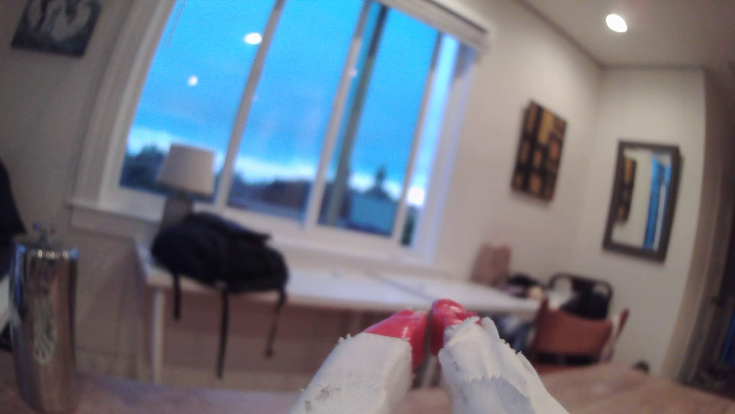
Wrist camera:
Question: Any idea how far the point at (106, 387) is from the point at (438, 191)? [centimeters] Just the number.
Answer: 178

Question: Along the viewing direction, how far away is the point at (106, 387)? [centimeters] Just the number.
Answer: 43

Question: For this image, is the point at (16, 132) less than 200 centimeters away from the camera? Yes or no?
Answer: Yes

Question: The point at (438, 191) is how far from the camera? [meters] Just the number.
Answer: 2.09

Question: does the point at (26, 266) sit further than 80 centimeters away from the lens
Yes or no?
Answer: No

